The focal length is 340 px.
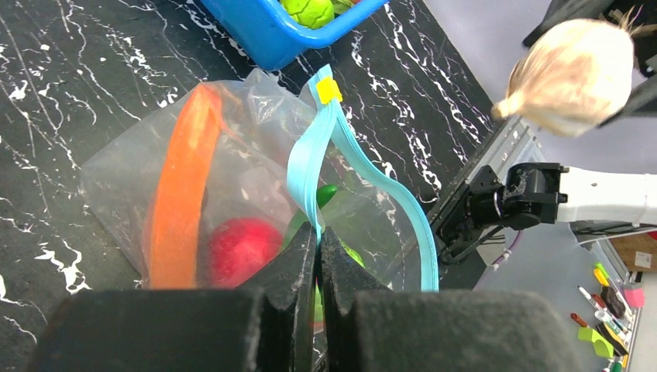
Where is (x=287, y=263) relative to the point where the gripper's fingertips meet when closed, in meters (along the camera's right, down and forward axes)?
(-0.008, 0.002, -0.053)

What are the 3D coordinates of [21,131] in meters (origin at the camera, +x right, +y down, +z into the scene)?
(-0.279, -0.054, 0.306)

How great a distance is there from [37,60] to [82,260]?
202mm

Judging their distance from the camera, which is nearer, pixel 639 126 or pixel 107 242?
pixel 107 242

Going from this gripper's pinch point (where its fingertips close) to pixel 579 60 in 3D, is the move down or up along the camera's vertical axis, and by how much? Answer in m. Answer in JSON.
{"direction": "up", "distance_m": 0.070}

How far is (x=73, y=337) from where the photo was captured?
0.104 feet

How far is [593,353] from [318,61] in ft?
2.530

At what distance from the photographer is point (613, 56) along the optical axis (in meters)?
0.129

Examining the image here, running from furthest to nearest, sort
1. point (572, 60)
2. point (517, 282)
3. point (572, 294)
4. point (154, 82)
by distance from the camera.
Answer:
point (572, 294) > point (517, 282) > point (154, 82) > point (572, 60)

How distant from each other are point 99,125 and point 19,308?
17.8 centimetres

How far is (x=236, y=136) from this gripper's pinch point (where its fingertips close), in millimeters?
80

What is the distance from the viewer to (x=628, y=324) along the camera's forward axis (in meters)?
0.733

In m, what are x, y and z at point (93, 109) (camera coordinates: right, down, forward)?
(-0.234, -0.081, 0.338)

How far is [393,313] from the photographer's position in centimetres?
3.3

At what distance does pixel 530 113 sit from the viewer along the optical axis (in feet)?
0.486

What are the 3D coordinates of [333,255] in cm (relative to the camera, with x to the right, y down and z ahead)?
(0.3, 2.0, 10.3)

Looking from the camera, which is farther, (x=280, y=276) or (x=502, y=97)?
(x=502, y=97)

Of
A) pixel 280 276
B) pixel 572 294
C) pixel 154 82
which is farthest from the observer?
pixel 572 294

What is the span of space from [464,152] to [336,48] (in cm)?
29.5

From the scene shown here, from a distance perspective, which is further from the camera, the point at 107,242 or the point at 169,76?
the point at 169,76

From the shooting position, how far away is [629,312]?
745 mm

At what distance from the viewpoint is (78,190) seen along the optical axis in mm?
318

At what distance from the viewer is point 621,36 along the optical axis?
13.1 centimetres

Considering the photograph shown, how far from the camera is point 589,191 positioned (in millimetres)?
428

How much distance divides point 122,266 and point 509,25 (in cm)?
72.7

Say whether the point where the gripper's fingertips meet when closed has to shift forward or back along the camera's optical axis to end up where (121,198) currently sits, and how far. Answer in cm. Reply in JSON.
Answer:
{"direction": "forward", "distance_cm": 17.7}
